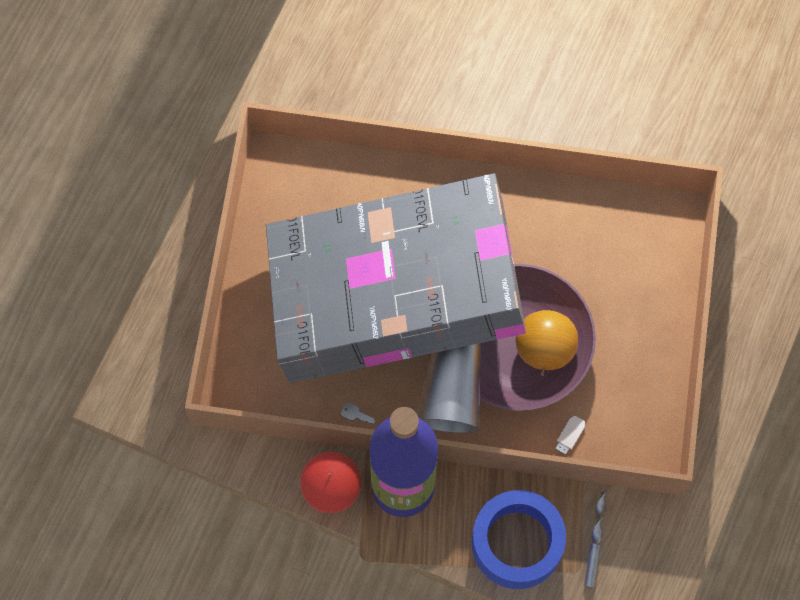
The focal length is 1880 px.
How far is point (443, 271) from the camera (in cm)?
218.3
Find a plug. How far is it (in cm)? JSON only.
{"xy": [570, 434], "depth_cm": 226.7}
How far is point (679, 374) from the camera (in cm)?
230.1
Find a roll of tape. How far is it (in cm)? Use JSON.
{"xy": [530, 508], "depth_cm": 221.3}
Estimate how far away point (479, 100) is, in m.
2.42
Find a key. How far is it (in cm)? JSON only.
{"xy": [355, 414], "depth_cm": 228.0}
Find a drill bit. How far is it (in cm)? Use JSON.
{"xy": [595, 544], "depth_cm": 222.2}
